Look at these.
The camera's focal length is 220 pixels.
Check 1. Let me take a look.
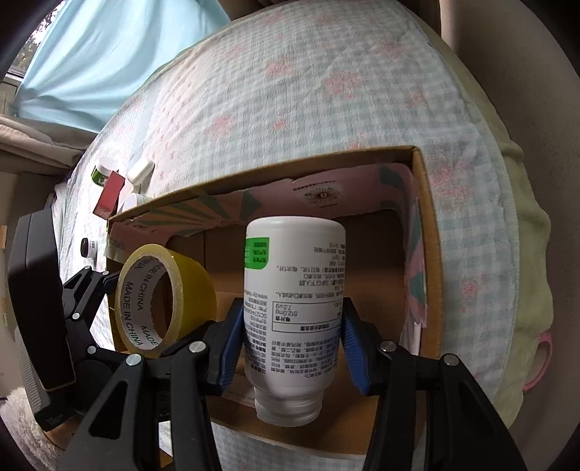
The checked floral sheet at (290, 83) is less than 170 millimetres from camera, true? No.
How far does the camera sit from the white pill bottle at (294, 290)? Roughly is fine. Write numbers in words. Eighty-eight millimetres.
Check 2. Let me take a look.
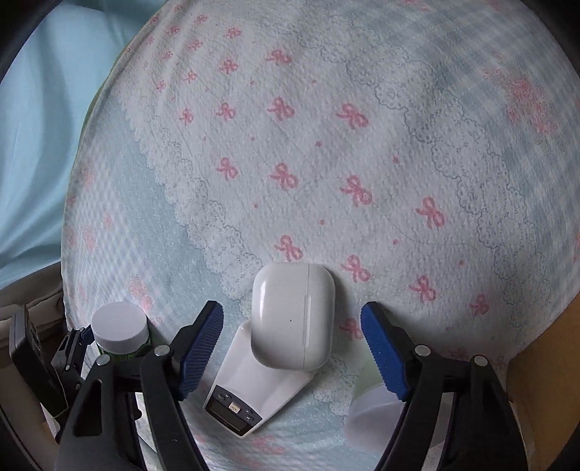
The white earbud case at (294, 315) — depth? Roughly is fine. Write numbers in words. One hundred six millimetres.
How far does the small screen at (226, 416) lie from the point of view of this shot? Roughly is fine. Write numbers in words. One hundred sixty-six millimetres.
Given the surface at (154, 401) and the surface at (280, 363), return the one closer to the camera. The surface at (154, 401).
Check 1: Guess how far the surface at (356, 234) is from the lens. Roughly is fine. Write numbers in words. One hundred eighty-six millimetres.
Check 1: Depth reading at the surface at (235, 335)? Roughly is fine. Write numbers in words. Ninety millimetres.
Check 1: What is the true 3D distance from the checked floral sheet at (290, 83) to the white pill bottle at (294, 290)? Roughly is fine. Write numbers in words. Two hundred seventy-seven millimetres.
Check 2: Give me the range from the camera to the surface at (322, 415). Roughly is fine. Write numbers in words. One hundred forty-two millimetres.
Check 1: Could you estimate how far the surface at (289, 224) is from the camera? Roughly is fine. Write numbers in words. Eighty-nine millimetres.
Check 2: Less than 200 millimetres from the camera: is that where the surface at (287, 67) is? Yes.
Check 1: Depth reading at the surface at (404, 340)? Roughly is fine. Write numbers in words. One hundred forty millimetres.
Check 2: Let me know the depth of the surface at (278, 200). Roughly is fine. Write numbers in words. One hundred eighteen millimetres.
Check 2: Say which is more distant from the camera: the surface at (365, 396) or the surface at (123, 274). The surface at (123, 274).
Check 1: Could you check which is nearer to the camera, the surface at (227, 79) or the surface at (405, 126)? The surface at (405, 126).
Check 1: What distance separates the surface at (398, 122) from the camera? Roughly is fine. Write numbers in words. One hundred eighty-two millimetres.
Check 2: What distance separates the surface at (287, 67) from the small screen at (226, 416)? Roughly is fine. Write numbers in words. Two hundred eighty-six millimetres.
